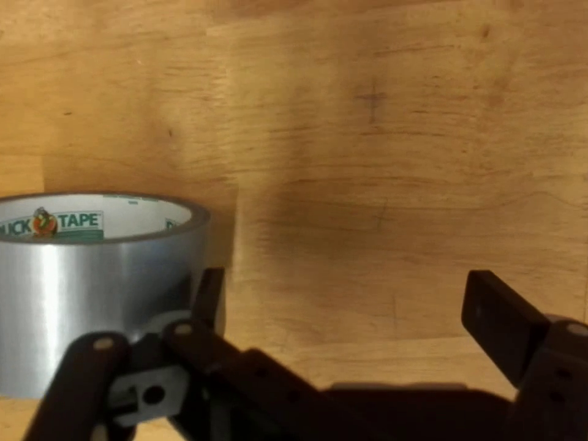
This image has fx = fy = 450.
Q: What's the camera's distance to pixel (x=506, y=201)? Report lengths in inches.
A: approx. 8.4 inches
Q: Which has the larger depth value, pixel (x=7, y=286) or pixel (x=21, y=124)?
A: pixel (x=21, y=124)
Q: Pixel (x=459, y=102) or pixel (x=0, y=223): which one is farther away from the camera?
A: pixel (x=459, y=102)
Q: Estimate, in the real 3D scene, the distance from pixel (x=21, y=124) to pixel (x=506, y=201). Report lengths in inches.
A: approx. 8.9 inches
